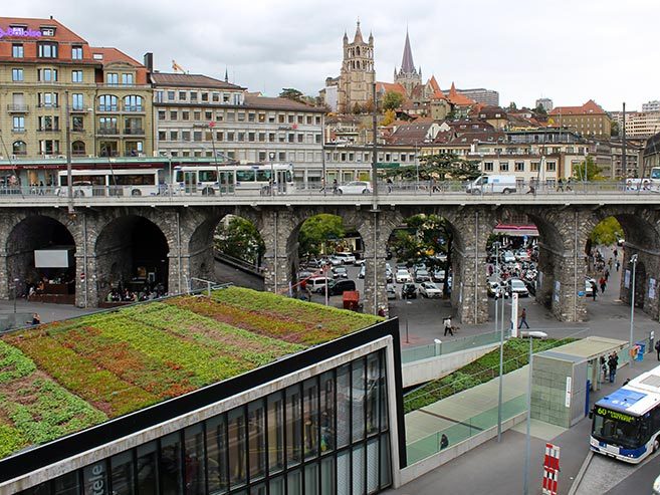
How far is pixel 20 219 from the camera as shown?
5422cm

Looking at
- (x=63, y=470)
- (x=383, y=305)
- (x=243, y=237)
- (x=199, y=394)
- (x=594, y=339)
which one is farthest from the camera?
(x=243, y=237)

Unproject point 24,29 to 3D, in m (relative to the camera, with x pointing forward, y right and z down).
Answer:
(73.61, -30.99, -22.12)

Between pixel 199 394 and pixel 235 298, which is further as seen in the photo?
pixel 235 298

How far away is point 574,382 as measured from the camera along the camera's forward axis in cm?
3054

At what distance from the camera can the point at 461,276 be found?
163ft

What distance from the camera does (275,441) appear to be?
68.4 ft

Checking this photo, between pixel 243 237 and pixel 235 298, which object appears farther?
pixel 243 237

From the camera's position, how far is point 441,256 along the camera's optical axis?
2770 inches

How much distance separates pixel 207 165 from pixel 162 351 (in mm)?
42690

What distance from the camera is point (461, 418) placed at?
29.7 meters

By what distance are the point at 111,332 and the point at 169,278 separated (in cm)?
2889

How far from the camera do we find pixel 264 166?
5429 cm

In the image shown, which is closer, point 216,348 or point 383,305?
point 216,348

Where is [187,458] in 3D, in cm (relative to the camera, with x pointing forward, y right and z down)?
(1847, -364, 539)

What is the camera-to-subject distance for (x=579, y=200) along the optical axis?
47.7m

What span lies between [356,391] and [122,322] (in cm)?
868

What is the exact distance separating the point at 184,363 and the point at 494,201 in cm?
3069

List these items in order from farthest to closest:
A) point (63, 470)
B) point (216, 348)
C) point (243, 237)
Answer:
1. point (243, 237)
2. point (216, 348)
3. point (63, 470)

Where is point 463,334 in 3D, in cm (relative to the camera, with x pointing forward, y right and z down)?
(4608, 856, 560)

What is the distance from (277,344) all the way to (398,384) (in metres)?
4.63

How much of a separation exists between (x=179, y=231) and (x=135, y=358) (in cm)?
3110

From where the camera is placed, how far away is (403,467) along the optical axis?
25.2 metres
